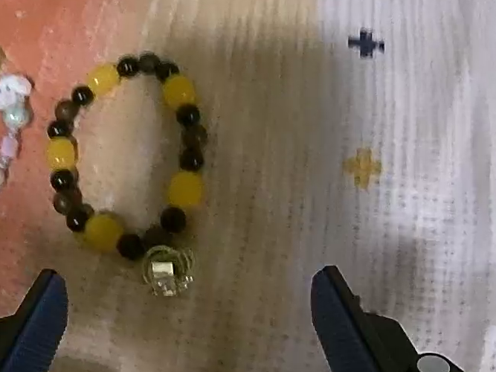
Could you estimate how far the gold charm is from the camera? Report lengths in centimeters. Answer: roughly 16.0 cm
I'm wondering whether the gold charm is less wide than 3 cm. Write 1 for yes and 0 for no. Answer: 1
